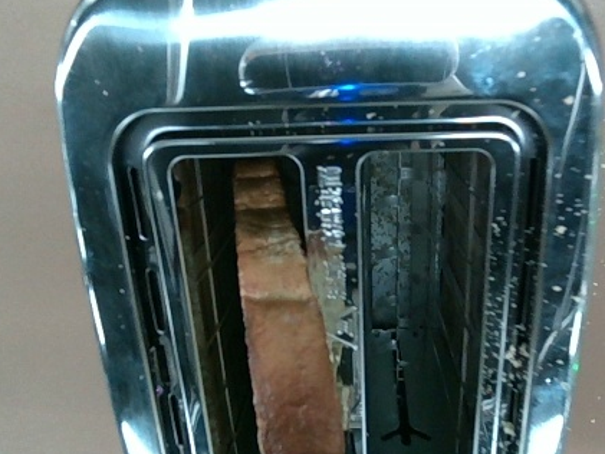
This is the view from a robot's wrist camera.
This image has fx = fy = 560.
The actual distance between the surface at <7, 23> and the surface at <48, 381> is close to 24.5 centimetres.
Of the two, the surface at <7, 23> and the surface at <520, 119>, the one nearest the camera is the surface at <520, 119>.
The surface at <48, 381> lies at roughly 41.7 centimetres from the camera.
